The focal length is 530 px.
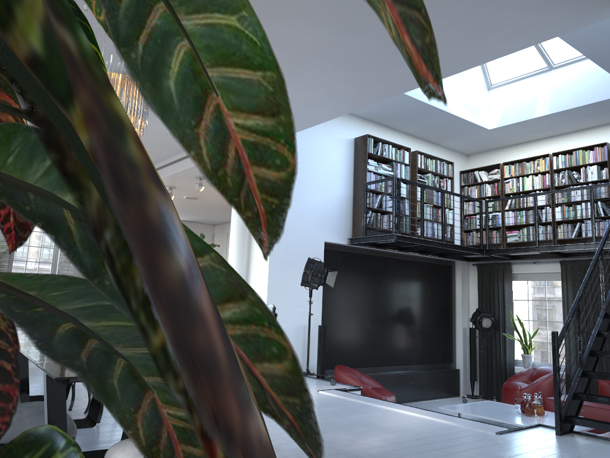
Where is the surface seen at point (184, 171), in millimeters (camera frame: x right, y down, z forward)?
(-1941, -587, 8535)

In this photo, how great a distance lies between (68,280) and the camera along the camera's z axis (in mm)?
816

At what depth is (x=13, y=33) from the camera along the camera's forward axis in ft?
0.65

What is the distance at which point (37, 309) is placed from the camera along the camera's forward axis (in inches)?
34.3

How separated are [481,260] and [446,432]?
19.5 feet

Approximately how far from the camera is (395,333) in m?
8.70

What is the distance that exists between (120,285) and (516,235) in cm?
956

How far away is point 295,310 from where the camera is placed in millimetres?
7321

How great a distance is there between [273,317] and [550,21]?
15.0 ft

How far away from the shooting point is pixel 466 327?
9748 mm

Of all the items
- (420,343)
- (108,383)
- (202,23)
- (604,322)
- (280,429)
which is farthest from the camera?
(420,343)

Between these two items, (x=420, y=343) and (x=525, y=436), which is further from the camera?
(x=420, y=343)

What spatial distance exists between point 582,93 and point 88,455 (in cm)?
774

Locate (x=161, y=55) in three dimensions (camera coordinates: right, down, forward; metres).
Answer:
(-0.24, -0.25, 0.88)

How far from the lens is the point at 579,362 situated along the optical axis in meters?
4.72

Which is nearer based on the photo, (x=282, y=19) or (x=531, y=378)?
(x=282, y=19)

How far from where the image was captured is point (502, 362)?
29.9 ft

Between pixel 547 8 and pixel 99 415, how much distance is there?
4.68 metres

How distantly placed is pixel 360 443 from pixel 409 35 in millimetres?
3720

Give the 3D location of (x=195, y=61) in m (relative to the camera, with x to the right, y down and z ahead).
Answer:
(-0.18, -0.24, 0.85)

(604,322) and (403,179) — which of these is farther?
(403,179)

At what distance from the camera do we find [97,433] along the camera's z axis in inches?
147

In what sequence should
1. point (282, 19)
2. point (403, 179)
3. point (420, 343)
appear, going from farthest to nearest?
point (420, 343) > point (403, 179) > point (282, 19)
